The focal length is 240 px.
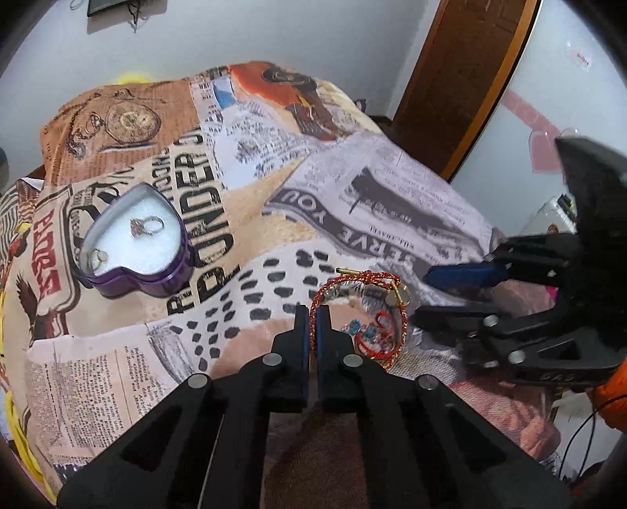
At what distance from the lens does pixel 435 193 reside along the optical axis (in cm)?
29.9

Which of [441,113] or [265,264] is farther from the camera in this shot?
[441,113]

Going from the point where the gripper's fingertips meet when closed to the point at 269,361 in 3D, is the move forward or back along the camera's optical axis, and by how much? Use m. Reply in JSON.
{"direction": "back", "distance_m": 0.052}

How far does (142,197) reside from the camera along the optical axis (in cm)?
17.3

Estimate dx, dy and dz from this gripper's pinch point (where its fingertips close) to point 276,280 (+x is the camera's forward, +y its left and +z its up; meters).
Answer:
(0.015, 0.023, 0.018)

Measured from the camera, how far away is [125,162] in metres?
0.305

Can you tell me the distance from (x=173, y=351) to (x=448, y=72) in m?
2.163

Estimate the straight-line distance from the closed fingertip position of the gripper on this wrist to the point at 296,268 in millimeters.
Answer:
36

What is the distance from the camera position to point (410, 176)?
31.1 centimetres

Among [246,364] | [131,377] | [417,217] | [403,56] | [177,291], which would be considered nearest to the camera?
[246,364]

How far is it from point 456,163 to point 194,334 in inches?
53.05

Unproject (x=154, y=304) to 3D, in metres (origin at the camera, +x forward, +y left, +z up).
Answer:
(0.154, 0.124, -0.040)

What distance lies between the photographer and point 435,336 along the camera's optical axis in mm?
133

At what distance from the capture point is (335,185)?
0.223 m

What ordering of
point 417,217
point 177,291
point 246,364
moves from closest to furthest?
point 246,364 → point 177,291 → point 417,217

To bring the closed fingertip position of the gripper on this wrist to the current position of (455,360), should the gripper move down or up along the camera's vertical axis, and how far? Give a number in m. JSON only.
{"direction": "down", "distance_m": 0.030}

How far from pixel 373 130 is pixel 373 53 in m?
1.475

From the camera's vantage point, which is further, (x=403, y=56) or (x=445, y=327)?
(x=403, y=56)

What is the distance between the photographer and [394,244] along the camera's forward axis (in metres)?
0.189

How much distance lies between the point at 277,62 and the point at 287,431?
159.4 centimetres

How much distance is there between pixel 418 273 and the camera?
170 millimetres

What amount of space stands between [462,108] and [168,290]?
200.5cm

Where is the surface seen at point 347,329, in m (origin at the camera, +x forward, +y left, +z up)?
(0.132, -0.019, -0.044)

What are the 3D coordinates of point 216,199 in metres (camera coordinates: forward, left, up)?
(0.222, 0.097, 0.052)

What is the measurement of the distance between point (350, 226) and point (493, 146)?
1.164m

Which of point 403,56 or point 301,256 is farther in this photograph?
point 403,56

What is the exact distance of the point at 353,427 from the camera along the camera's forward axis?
9.3 centimetres
